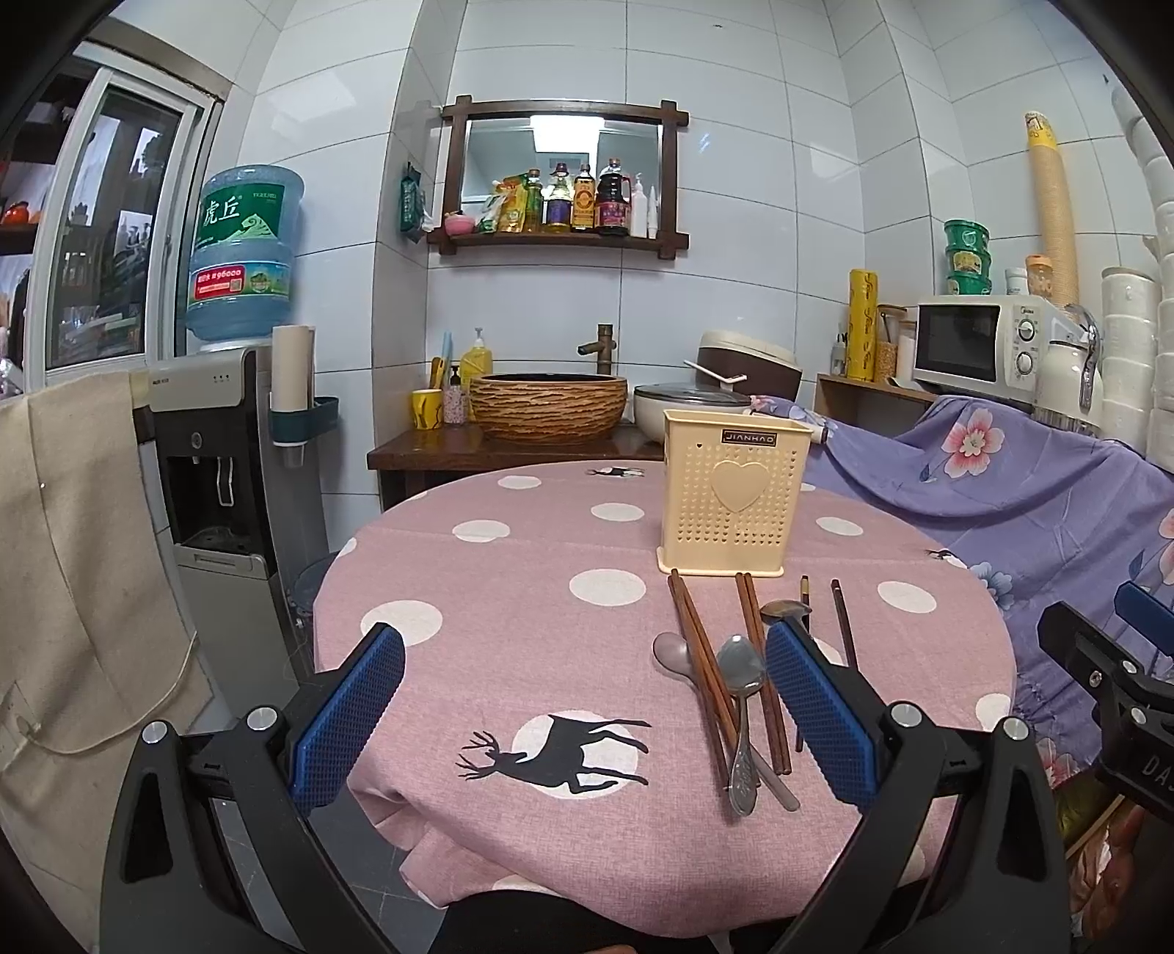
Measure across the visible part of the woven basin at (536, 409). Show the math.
Physical span ~ 35.0 cm
Opposite edges: (472, 408), (624, 408)
Span in the image = 624 - 472 = 152 px
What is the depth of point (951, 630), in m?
0.310
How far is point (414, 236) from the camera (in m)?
0.956
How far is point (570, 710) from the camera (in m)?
0.259
